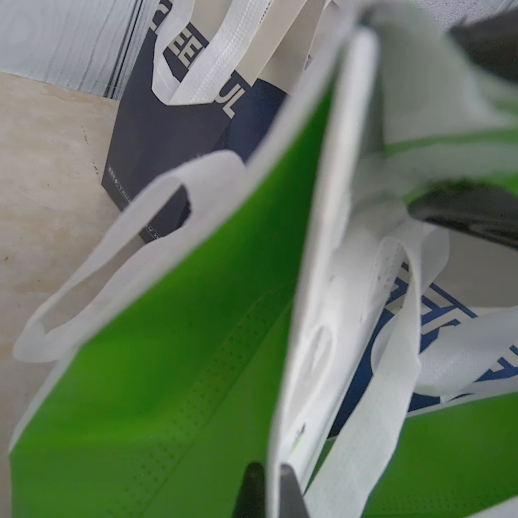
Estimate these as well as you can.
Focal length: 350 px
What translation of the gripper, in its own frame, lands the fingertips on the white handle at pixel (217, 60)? left 2.8 cm, up 10.2 cm and forward 21.0 cm
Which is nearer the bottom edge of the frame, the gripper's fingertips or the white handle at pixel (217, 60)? the gripper's fingertips
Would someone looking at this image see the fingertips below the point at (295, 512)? nope
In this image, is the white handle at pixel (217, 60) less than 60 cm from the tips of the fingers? yep
